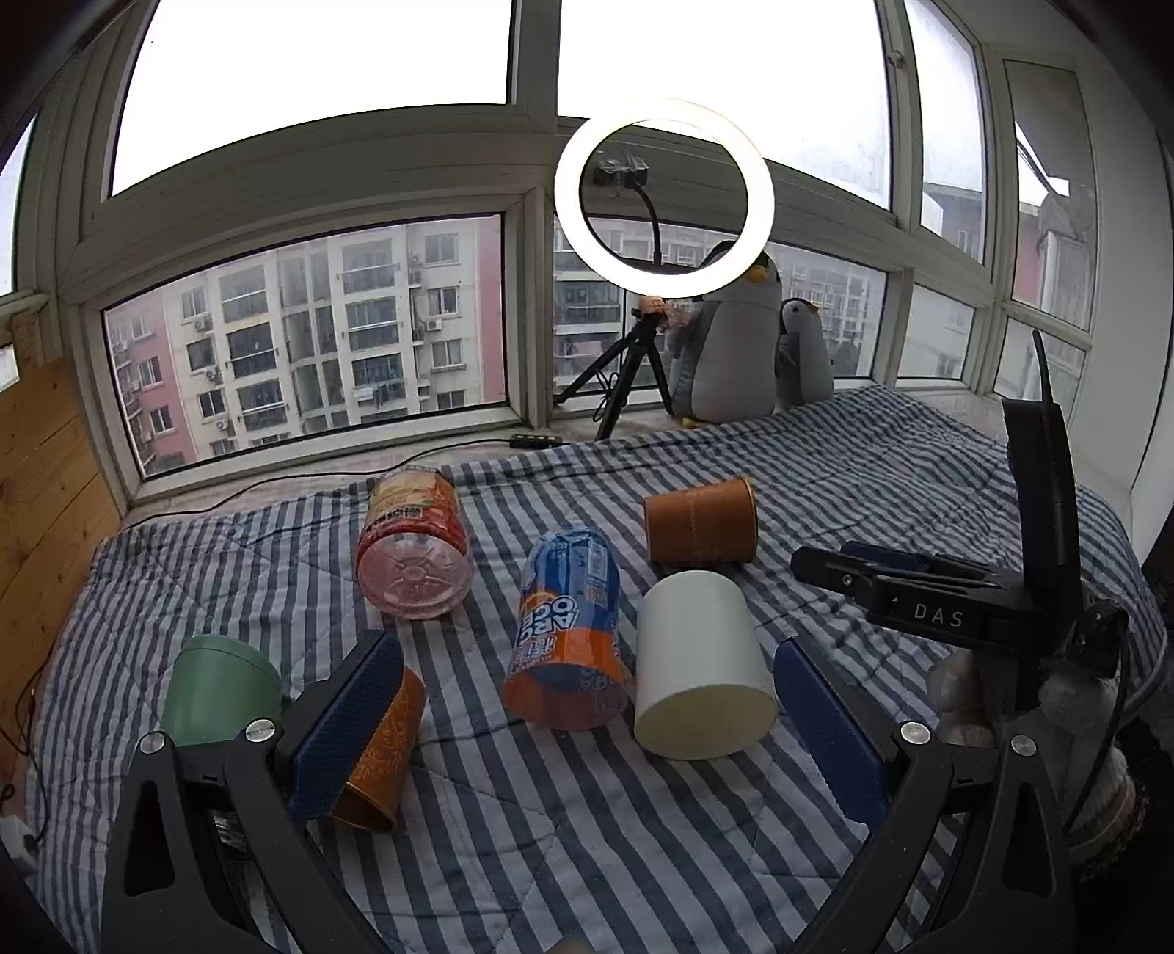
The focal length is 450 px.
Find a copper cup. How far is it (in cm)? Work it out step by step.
Location: (698, 525)
Endpoints: (646, 527), (756, 518)
Size in pixels = √((756 − 646)² + (527 − 518)²) = 110 px
Physical size ≈ 8.6 cm
Distance from the camera = focal length × physical size / size in pixels = 450 × 8.6 / 110 = 35.2 cm
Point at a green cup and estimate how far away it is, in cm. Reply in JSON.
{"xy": [221, 687], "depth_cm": 16.6}
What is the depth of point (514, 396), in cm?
64.5
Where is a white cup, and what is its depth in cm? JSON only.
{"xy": [703, 680], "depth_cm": 19.3}
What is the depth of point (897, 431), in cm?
62.0
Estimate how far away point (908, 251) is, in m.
0.743
